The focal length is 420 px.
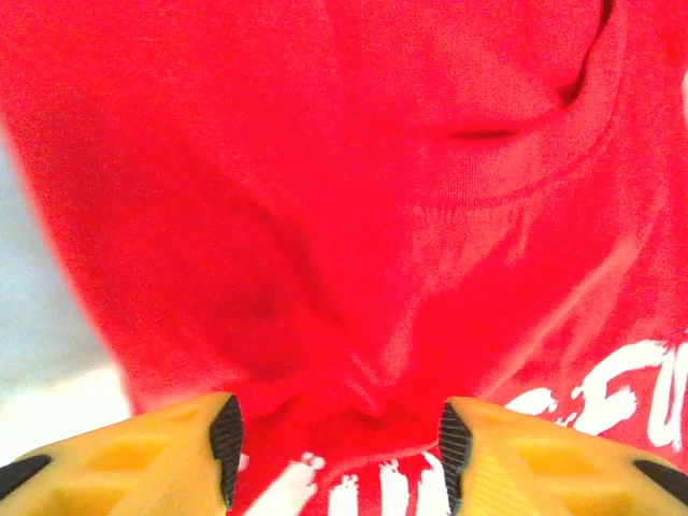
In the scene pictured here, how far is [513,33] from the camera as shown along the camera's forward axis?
0.471 ft

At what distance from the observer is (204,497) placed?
0.072 meters

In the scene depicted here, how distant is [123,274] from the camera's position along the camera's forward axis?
11.5cm

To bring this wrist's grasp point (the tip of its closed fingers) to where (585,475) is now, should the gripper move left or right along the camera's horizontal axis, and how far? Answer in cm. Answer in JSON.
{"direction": "right", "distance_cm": 3.6}

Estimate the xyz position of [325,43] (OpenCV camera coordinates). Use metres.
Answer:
(-0.003, -0.064, 0.124)

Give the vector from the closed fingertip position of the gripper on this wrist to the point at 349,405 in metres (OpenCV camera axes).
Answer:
(0.003, 0.013, 0.045)

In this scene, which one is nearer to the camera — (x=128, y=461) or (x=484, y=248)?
(x=128, y=461)

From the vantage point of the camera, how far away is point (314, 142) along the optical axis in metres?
0.129

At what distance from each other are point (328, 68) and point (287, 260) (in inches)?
2.32

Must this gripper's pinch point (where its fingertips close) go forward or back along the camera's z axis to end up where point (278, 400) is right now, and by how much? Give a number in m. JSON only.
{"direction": "forward", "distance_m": 0.037}

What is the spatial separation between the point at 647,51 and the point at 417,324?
0.470 ft

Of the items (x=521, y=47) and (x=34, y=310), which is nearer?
(x=34, y=310)

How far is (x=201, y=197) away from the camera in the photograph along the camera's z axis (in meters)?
0.121

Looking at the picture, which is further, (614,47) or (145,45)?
(614,47)

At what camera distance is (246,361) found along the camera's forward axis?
128 mm

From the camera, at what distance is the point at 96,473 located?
0.060m

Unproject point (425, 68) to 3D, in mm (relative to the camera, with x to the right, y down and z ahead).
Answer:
(28, -61, 133)

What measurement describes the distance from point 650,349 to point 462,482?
158mm

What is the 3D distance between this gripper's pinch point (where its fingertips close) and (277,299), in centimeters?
4.8

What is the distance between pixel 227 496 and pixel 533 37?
168mm

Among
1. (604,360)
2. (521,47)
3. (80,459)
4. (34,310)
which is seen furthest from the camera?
(604,360)

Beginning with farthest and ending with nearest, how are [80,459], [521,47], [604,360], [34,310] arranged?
[604,360], [521,47], [34,310], [80,459]

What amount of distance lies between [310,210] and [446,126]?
5.4 cm

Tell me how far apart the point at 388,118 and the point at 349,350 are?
0.075m

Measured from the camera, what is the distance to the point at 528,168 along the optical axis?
150 mm

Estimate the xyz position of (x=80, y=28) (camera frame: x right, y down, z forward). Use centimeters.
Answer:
(-6.4, -5.8, 10.4)

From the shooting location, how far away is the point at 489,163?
0.471ft
